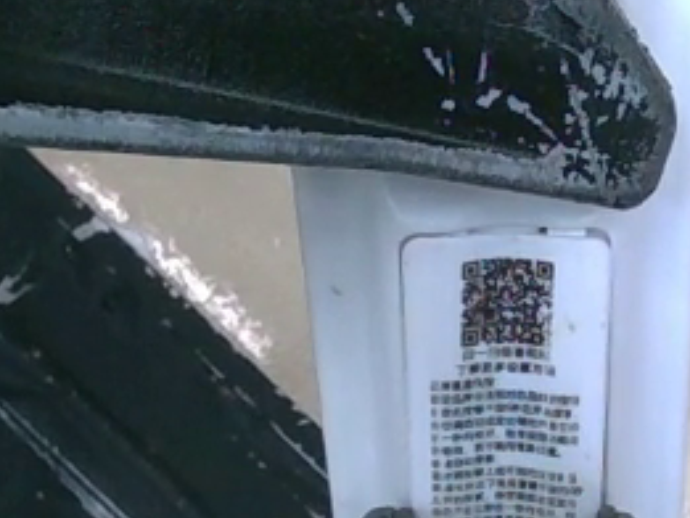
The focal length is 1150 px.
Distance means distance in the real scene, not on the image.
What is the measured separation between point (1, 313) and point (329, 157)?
0.24 m

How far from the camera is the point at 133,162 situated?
329mm

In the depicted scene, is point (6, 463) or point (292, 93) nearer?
point (292, 93)

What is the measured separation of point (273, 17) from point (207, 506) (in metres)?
0.24

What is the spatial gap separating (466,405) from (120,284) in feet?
0.68

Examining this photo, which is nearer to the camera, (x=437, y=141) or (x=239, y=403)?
(x=437, y=141)

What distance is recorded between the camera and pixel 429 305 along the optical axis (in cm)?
13.7

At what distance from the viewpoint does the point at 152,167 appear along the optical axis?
327mm

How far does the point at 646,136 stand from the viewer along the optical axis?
0.12 meters

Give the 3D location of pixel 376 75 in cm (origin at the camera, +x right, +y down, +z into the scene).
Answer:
(0.3, -1.8, 11.4)

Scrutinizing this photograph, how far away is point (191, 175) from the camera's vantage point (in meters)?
0.32

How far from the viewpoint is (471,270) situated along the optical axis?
0.442 feet

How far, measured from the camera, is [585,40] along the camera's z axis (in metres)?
0.11

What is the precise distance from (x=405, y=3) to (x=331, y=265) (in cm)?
4.0

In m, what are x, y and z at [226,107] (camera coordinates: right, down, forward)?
(-0.011, -0.014, 0.113)

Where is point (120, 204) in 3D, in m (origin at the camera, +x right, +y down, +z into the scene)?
(-0.060, -0.014, 0.330)

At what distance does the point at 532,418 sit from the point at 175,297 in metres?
0.20

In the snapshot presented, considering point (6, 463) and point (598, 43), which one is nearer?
point (598, 43)

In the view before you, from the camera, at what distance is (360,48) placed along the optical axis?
11.3 cm

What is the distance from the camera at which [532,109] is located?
0.11 m
